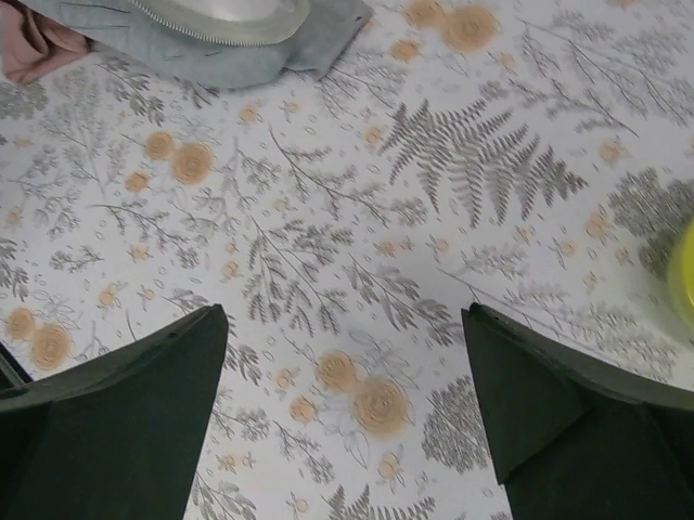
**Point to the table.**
325,217

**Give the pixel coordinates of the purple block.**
I can't answer that: there isn't a purple block in the photo.

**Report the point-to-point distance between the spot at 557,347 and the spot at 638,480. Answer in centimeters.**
Around 4.2 cm.

